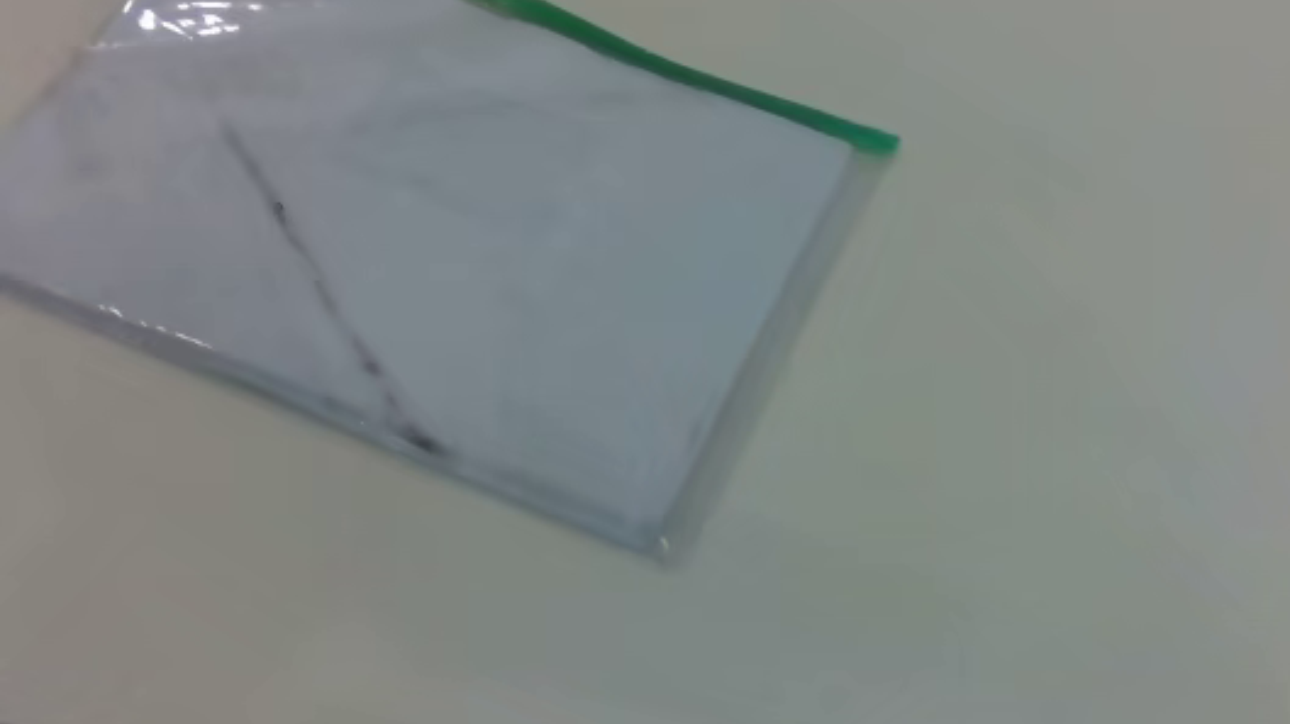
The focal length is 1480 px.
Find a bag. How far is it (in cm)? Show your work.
Position in the image: (462, 254)
Edge pixels: (77, 51), (784, 362)
Apparent size = √((784 - 77)² + (362 - 51)²) = 772 px
Physical size ≈ 32.8 cm
Depth = focal length × physical size / apparent size = 1480 × 32.8 / 772 = 62.9 cm
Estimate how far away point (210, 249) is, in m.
0.581
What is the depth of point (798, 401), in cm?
57.2
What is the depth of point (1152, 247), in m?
0.631
